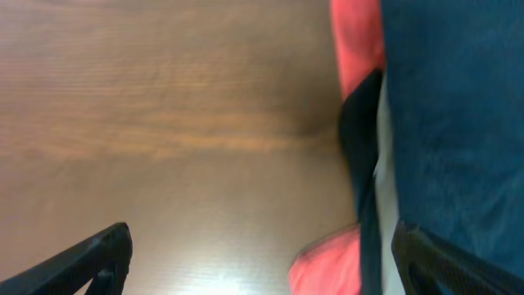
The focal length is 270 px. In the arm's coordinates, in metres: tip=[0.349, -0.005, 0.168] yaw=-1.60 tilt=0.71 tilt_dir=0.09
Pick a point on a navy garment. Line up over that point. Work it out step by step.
Navy garment: pixel (455, 39)
Going straight down, the gripper lands at: (278, 229)
Error right in the image ≈ 0.168 m
Error up in the image ≈ 0.171 m
Image right, in the arm's axes = (cos(yaw), sin(yaw)) = (cos(-1.60), sin(-1.60)) = (-0.029, -1.000)
Image up, in the arm's axes = (-sin(yaw), cos(yaw)) = (1.000, -0.029)
Move = error right × image right + error up × image up = 0.168 × (-0.029, -1.000) + 0.171 × (1.000, -0.029) = (0.166, -0.173) m
New position = tip + move = (0.349, -0.005) + (0.166, -0.173) = (0.515, -0.178) m
Distance to move = √(0.166² + (-0.173)²) = 0.240 m
Lined up before moving (within 0.02 m)? 0.240 ≥ 0.02, so no
